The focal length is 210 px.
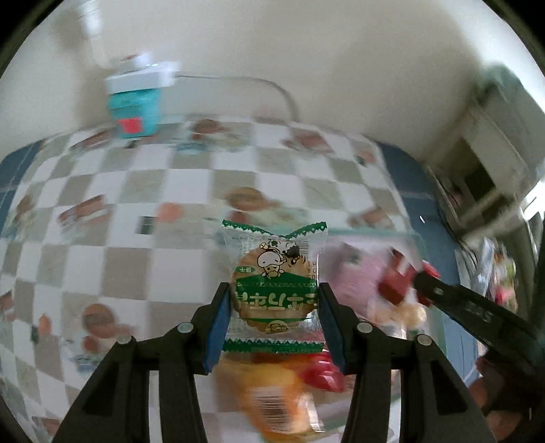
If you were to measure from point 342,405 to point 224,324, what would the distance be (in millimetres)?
206

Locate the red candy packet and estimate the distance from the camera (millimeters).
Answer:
[399, 281], 237 millimeters

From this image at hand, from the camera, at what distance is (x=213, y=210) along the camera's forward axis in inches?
10.20

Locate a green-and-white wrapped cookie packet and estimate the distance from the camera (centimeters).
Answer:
(275,283), 10.8 centimeters

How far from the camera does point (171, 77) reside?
0.24 metres

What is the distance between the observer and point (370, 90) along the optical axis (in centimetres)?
35.0

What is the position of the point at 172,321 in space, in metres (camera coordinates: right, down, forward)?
(-0.103, 0.101, 0.182)

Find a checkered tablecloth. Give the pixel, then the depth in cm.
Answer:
[136,190], 24.6 cm

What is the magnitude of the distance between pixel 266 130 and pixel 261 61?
134 mm

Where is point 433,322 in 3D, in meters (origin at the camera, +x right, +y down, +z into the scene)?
(0.257, 0.156, 0.234)

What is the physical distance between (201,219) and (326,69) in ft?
1.13

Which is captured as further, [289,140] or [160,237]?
[289,140]

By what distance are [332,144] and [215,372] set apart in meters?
0.42

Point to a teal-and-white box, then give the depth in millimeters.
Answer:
(136, 104), 238 millimeters

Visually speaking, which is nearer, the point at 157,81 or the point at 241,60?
the point at 157,81

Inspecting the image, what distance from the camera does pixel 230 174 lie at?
295 mm

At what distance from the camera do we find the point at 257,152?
13.09 inches

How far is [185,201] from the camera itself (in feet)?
0.84

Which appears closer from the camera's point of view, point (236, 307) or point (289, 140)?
point (236, 307)

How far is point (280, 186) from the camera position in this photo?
305 mm

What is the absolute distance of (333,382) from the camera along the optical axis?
0.14m
